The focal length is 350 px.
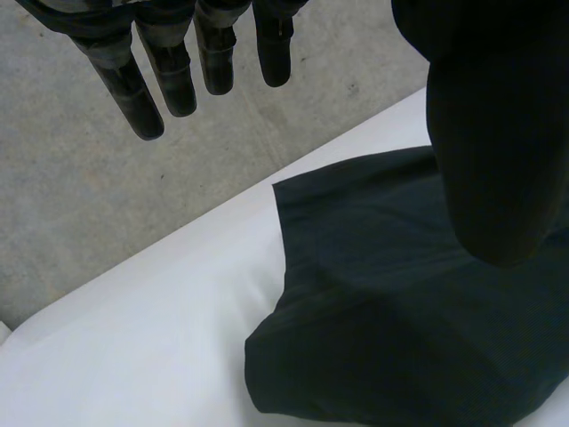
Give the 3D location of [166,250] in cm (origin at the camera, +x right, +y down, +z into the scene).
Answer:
(-20.3, 5.8, 59.5)

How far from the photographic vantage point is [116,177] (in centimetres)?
61.1

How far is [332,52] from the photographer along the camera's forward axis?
0.686 metres

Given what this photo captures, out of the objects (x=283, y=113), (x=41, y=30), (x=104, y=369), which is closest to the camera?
(x=104, y=369)

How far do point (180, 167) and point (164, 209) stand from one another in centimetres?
8.4

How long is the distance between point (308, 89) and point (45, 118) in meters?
0.460

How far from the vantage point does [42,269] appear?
60.5cm

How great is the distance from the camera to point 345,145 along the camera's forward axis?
2.169ft

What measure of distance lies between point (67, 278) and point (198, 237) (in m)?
0.260

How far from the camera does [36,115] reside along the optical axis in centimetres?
55.2

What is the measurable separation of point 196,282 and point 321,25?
1.744 feet

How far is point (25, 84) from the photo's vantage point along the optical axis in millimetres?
538

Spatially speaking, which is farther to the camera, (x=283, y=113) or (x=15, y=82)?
(x=283, y=113)

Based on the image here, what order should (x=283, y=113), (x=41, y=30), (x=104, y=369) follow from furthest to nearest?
(x=283, y=113) > (x=41, y=30) > (x=104, y=369)

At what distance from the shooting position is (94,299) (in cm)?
54.9

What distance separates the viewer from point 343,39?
27.06 inches

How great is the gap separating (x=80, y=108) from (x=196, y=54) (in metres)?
0.214

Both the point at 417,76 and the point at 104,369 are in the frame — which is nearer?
the point at 104,369

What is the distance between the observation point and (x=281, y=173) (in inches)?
26.67

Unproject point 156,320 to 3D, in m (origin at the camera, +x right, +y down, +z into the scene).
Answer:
(-0.162, 0.131, 0.436)

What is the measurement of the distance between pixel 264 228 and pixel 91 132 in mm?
342

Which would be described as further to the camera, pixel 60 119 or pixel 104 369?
pixel 60 119

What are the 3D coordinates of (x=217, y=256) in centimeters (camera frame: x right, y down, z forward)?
(-9.8, 5.8, 50.6)
